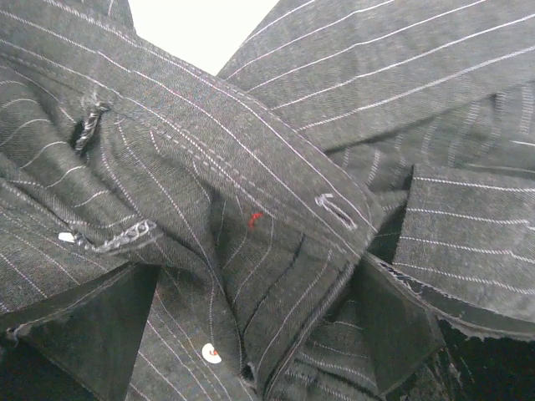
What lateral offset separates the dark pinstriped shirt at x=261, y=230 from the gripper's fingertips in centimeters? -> 0.4 right
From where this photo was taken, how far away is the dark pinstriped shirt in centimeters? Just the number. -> 11.7
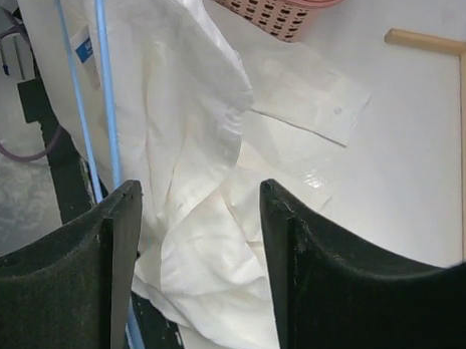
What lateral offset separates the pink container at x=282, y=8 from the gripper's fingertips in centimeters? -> 10.5 right
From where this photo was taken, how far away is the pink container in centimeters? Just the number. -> 51.3
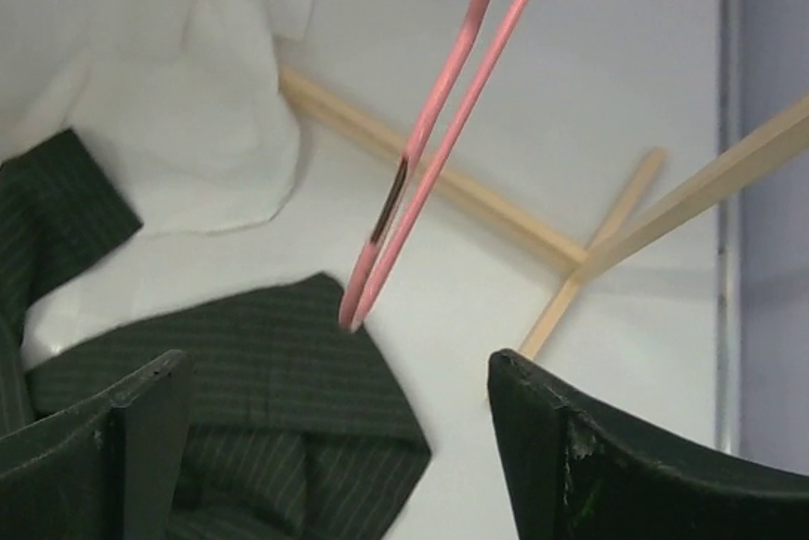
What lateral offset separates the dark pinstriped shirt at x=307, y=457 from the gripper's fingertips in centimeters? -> 2.9 left
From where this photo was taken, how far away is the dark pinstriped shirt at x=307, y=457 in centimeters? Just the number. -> 47.0
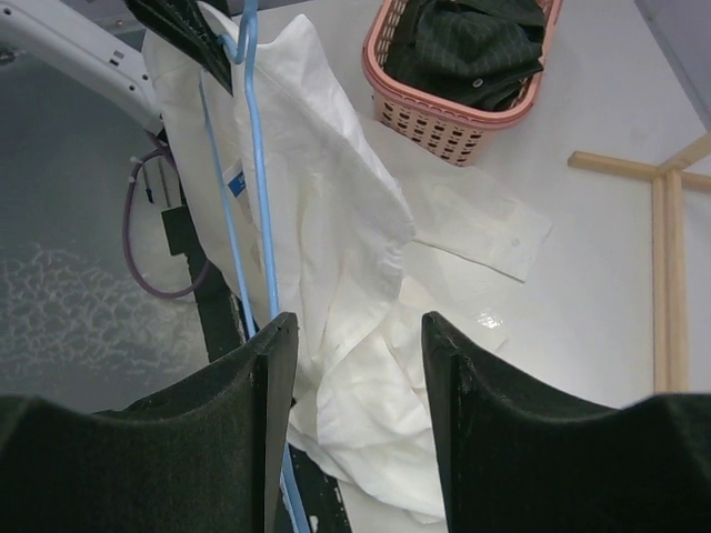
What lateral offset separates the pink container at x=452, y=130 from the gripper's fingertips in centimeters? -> 10.8 right
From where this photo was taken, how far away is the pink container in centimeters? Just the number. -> 51.4
